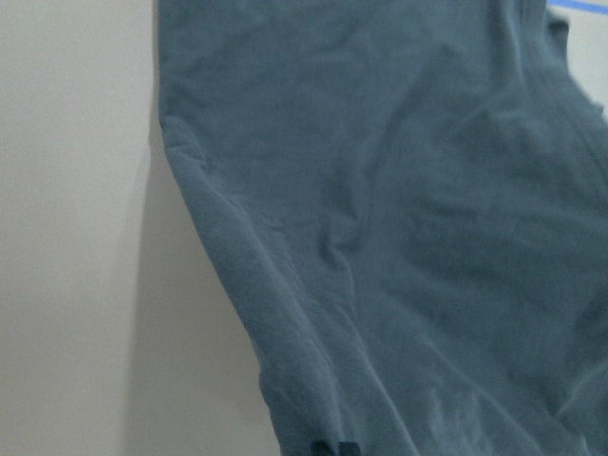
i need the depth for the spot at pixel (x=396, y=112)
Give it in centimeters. Looks like 33.5 cm.
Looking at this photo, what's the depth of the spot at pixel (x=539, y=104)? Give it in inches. Roughly 14.4 in from the viewpoint.
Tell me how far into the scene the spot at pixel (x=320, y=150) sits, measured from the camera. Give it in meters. Close to 0.310 m.
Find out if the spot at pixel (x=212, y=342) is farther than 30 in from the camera No
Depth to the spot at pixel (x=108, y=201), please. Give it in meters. Estimated at 0.290 m.
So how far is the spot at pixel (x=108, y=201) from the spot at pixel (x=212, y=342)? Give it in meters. Roughly 0.115 m in a straight line.
